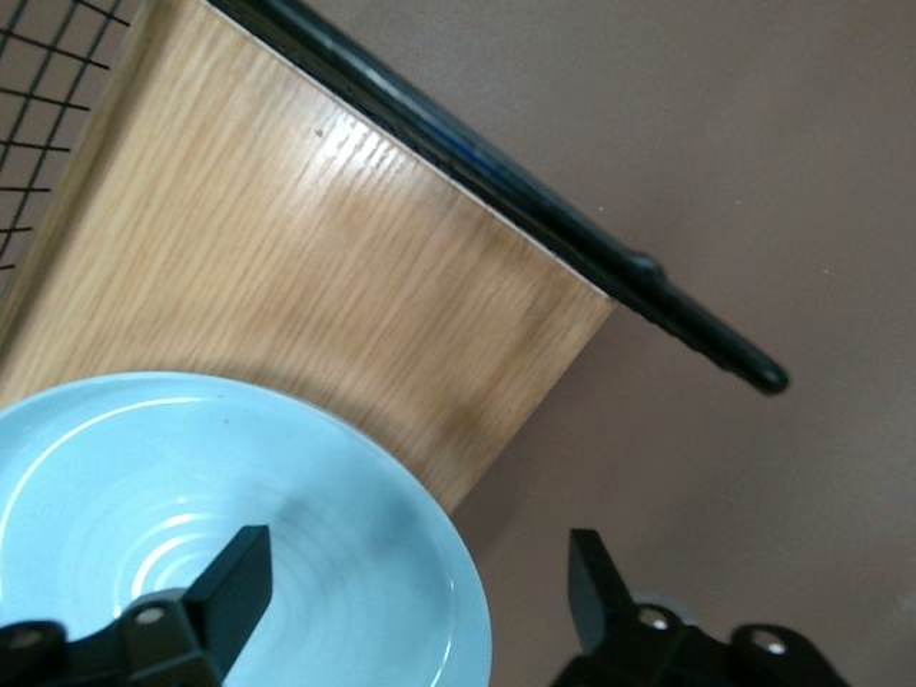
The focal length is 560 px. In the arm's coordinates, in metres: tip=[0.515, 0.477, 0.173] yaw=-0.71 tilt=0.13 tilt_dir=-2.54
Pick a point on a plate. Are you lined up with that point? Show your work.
Plate: at (135, 473)
Spot straight below the gripper: (427, 528)
Offset right in the picture ≈ -0.091 m
Offset up in the picture ≈ 0.018 m
Picture right, in the arm's axes = (cos(yaw), sin(yaw)) = (cos(-0.71), sin(-0.71)) = (0.758, -0.652)
Picture up, in the arm's axes = (-sin(yaw), cos(yaw)) = (0.652, 0.758)
Move = offset right × picture right + offset up × picture up = -0.091 × (0.758, -0.652) + 0.018 × (0.652, 0.758) = (-0.057, 0.073) m
Goal = tip + move = (0.515, 0.477) + (-0.057, 0.073) = (0.458, 0.550) m
Distance to move = √((-0.057)² + 0.073²) = 0.093 m
Lined up (within 0.02 m)? 0.093 ≥ 0.02, so no
